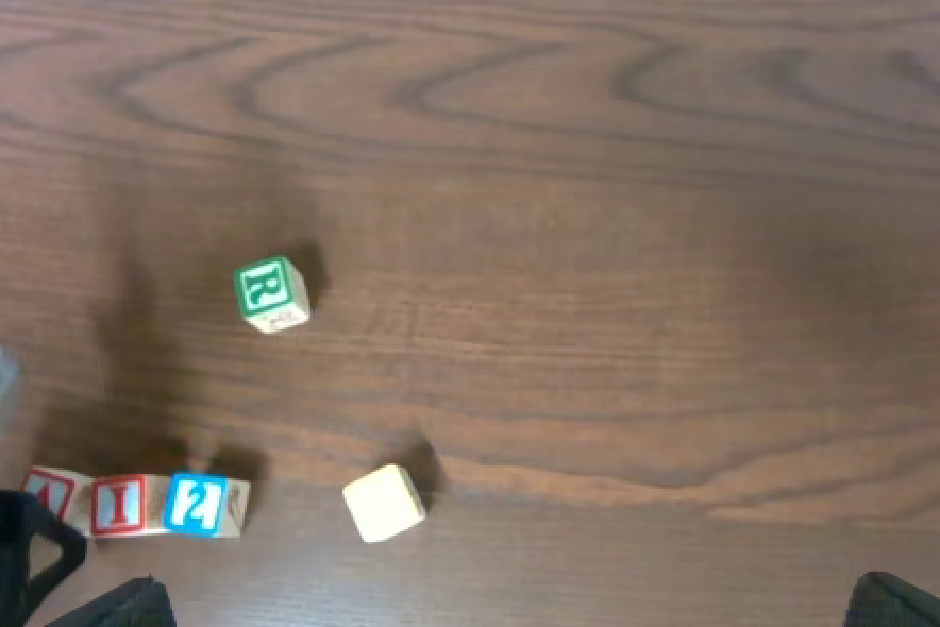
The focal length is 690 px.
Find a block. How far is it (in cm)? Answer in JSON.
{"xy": [385, 506], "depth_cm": 34.7}
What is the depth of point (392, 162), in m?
0.424
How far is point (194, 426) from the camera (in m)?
0.394
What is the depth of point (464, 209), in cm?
41.4
